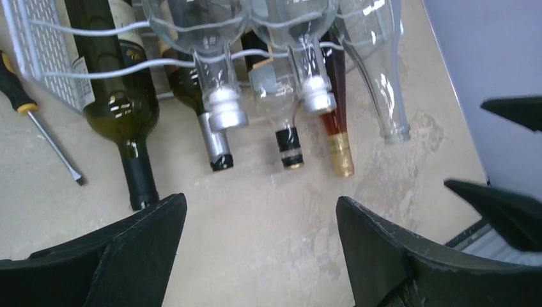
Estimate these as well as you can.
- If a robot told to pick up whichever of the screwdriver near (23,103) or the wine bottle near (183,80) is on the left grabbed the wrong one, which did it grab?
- the wine bottle
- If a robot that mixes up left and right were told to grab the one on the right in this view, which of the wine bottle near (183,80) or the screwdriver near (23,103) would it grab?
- the screwdriver
